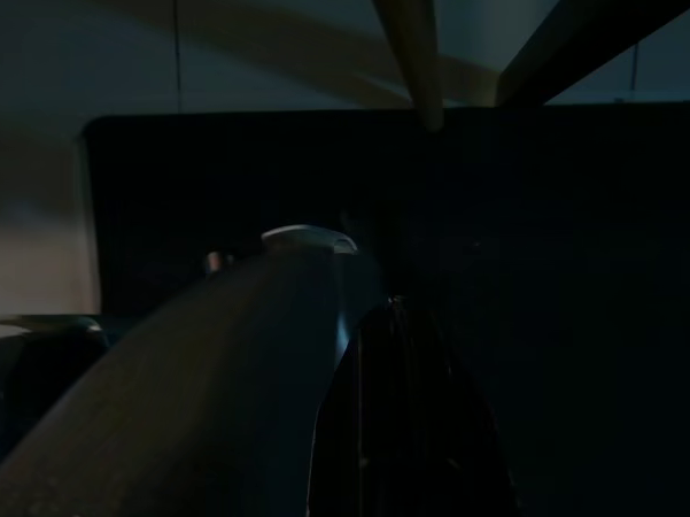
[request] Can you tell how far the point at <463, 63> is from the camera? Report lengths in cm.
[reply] 59.6 cm
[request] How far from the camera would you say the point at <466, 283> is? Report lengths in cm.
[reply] 61.9 cm
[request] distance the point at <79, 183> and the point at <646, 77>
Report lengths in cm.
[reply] 79.5 cm
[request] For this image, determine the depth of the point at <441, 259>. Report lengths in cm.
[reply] 62.6 cm
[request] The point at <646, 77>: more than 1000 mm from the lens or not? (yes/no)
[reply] no
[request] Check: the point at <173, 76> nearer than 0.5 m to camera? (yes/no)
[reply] no
